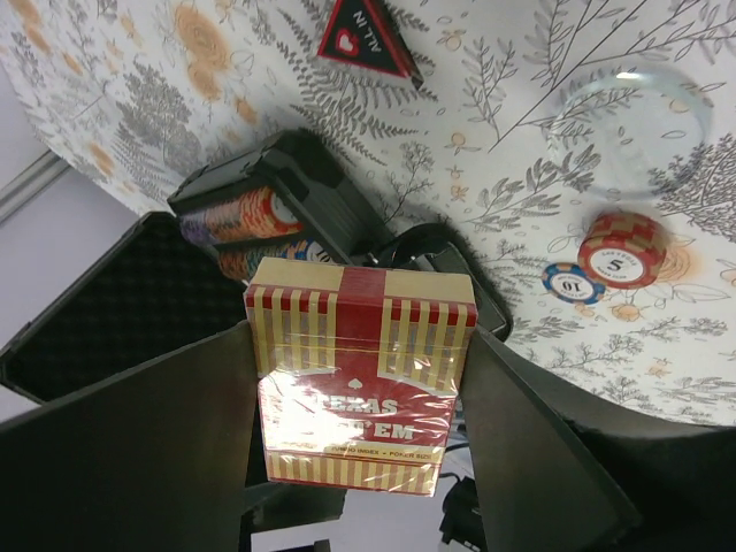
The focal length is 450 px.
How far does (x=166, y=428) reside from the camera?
0.223 ft

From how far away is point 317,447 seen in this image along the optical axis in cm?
15.9

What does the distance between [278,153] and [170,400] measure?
0.245 m

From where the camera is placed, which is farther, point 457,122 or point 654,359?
point 654,359

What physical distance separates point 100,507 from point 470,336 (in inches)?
3.84

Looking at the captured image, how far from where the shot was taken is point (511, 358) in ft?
0.351

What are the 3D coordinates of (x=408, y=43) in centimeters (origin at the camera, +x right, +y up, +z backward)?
(2.1, 11.7, -22.3)

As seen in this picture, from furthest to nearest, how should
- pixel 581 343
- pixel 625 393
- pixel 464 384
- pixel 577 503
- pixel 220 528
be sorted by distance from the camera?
pixel 625 393 → pixel 581 343 → pixel 464 384 → pixel 220 528 → pixel 577 503

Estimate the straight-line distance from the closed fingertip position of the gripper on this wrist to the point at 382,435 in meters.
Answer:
0.037

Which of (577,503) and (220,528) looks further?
(220,528)

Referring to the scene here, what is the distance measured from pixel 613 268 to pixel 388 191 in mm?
156

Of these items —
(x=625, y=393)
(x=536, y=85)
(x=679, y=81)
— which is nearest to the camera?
(x=679, y=81)

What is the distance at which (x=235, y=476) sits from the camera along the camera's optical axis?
110mm

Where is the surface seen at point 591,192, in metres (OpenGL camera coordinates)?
(0.117, 0.044, -0.231)

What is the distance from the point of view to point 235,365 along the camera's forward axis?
10.3 centimetres

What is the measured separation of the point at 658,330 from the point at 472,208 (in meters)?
0.146

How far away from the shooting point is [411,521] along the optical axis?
861 mm

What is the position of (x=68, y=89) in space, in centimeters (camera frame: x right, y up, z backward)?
(-31.7, 20.1, -47.4)

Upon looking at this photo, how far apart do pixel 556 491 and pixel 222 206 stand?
1.064 ft

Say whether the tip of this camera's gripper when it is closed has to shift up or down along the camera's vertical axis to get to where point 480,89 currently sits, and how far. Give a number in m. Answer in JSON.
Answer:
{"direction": "up", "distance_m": 0.111}

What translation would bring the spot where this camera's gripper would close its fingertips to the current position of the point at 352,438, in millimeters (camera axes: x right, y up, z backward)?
(-3, -38, -5)

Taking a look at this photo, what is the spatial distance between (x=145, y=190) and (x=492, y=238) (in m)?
0.488

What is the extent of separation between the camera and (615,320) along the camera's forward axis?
30.8 centimetres

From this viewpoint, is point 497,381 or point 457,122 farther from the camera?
point 457,122

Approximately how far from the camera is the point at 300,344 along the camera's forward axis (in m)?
0.131

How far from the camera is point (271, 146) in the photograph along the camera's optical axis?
29.5 cm

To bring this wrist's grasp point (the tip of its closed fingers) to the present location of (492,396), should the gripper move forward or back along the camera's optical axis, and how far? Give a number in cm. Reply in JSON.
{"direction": "back", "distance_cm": 4.1}
